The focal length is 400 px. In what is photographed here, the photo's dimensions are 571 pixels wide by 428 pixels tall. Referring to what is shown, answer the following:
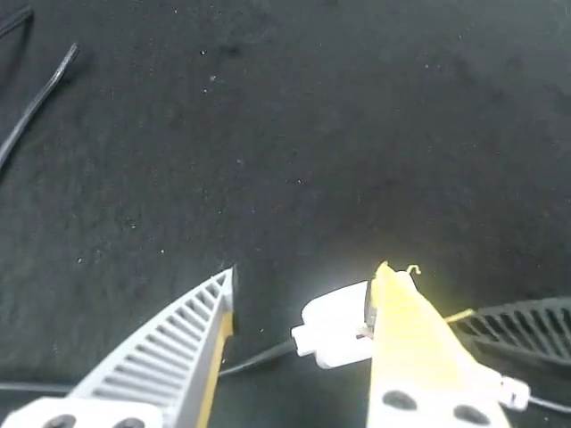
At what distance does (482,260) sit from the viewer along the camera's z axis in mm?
213

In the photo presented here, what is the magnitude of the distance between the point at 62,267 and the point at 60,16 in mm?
162

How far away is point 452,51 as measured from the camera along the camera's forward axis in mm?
286

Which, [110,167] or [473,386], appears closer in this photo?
[473,386]

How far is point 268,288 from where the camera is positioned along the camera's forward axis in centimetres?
19.1

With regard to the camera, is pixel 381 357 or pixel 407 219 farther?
pixel 407 219

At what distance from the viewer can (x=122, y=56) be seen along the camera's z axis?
0.241m

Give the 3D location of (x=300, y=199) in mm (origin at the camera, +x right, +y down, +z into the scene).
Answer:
(13, -5, 214)

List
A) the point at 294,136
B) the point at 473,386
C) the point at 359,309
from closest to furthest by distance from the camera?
the point at 473,386 → the point at 359,309 → the point at 294,136

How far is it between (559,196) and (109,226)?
0.826 ft

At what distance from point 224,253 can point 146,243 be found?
0.121 ft

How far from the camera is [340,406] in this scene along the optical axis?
0.173m

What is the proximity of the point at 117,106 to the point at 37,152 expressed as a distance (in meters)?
0.047

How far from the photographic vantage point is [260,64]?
0.831ft

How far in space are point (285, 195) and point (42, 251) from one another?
11.7cm

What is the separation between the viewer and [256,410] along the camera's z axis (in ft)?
0.551

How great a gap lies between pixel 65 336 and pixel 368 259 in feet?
0.464

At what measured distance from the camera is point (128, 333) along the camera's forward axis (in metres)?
0.174

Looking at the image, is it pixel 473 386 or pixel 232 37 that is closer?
pixel 473 386

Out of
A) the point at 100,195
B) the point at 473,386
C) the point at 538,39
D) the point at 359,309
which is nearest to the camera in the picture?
the point at 473,386

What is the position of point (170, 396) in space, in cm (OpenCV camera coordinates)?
(-2.0, 3.5, 7.7)

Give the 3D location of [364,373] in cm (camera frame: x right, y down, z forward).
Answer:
(3.9, 7.2, 18.0)

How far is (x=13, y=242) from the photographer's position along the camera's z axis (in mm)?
184
